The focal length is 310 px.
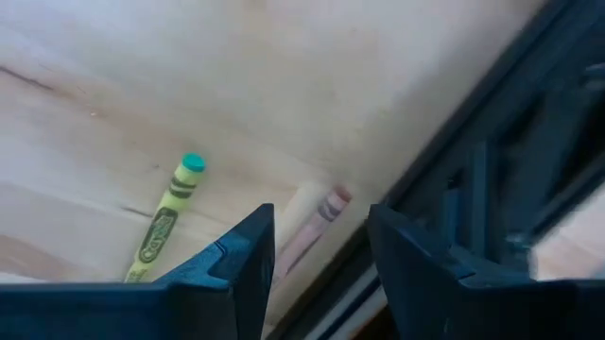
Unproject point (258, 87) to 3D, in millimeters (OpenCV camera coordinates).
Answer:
(-15, -30, 113)

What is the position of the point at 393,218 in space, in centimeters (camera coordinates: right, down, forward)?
(2.8, 1.5, 9.2)

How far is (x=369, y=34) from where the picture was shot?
110 mm

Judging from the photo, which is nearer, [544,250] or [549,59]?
[549,59]

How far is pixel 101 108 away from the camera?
4.24 inches

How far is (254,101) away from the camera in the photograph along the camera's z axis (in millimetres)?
116

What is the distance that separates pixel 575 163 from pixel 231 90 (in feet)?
0.514

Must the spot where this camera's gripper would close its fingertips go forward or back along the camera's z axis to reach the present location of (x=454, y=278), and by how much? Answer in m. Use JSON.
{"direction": "back", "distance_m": 0.048}

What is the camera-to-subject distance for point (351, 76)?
11.7cm

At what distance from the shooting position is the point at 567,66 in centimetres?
11.4

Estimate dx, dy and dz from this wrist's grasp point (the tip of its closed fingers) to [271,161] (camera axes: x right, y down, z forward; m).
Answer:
(-0.022, -0.021, 0.023)

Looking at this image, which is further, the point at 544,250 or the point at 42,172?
the point at 544,250

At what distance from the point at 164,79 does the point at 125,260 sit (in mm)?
96

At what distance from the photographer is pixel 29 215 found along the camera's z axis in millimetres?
127

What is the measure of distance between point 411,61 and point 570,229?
15.2 centimetres

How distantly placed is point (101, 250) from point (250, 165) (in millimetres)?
84

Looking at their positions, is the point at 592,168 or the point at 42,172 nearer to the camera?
the point at 42,172

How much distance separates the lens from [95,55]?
9.8 cm

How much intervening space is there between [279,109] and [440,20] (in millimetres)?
67

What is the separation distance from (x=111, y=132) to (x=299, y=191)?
79 mm

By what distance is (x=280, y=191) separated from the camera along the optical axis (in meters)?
0.141

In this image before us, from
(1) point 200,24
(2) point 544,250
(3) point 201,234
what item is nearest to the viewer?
(1) point 200,24

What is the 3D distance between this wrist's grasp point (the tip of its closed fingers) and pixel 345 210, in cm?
4.5

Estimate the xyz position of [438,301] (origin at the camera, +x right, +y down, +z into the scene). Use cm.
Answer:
(3.0, 2.9, 6.6)

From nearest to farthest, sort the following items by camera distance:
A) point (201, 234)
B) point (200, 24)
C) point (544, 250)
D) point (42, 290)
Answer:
point (42, 290), point (200, 24), point (201, 234), point (544, 250)

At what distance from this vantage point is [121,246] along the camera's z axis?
0.145m

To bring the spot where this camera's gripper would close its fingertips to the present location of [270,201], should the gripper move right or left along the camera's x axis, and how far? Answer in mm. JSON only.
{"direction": "left", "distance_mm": 24}
